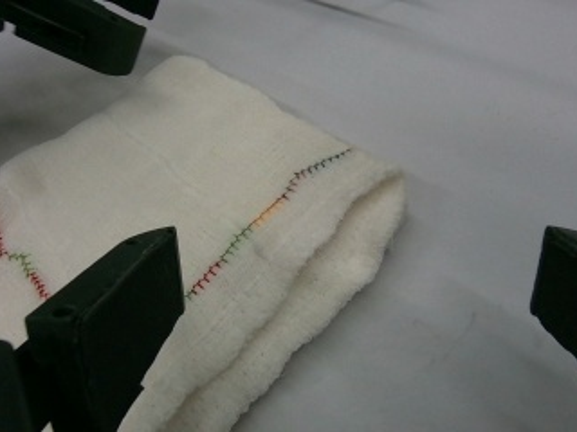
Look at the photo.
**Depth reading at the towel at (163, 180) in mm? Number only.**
156

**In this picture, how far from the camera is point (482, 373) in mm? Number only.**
107

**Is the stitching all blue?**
No, it's multicolored, including red and green

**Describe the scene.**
A folded cream-colored cloth with colorful zigzag stitching lies on a pale grey-white surface. Dark gripper parts show at the edges of the view, with one overlapping the cloth in the image.

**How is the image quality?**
Slightly soft, with dull lighting

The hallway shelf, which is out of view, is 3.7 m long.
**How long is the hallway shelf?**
3.7 m

